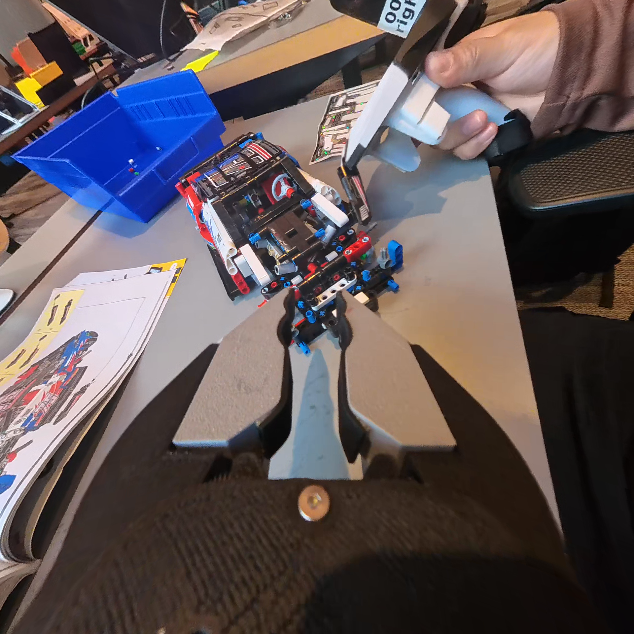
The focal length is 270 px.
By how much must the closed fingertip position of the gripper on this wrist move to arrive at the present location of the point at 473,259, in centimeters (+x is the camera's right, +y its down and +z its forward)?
(11.4, -2.7, 4.1)

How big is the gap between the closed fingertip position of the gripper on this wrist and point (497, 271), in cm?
12.9

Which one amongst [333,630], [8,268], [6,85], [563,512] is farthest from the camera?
[6,85]

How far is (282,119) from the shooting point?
443 millimetres

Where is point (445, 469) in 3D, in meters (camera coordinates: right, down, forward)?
(0.028, 0.034, 0.059)

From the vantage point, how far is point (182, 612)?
3.8 centimetres

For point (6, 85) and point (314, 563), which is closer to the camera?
point (314, 563)

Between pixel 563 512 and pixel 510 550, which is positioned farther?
pixel 563 512

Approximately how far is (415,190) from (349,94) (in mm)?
282

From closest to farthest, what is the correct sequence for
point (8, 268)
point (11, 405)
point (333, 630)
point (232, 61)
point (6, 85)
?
point (333, 630)
point (11, 405)
point (232, 61)
point (8, 268)
point (6, 85)

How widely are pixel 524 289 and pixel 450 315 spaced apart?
891 mm

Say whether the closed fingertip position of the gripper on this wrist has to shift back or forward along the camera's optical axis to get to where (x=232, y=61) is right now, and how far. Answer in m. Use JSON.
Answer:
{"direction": "forward", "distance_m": 0.272}

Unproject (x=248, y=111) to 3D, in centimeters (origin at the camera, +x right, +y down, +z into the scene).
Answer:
(-13.3, -39.9, 51.7)

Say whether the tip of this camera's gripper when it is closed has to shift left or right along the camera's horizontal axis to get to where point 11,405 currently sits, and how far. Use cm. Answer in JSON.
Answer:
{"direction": "left", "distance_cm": 26.3}

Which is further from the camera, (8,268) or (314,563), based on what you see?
(8,268)

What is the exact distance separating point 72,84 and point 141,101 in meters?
1.757

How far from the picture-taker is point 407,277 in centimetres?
20.3

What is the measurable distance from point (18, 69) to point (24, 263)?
20.740ft

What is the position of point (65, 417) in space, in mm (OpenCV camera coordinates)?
(-190, 76, 201)

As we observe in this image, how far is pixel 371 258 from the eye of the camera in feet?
0.710

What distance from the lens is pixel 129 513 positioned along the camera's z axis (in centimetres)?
5.2

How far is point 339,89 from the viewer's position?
0.522 m

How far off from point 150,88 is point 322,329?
20.99 inches

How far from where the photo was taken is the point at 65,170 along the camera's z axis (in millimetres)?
344

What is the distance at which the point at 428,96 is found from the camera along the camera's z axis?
18.6cm

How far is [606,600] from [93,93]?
2.532 metres

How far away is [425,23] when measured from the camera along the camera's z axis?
0.547ft
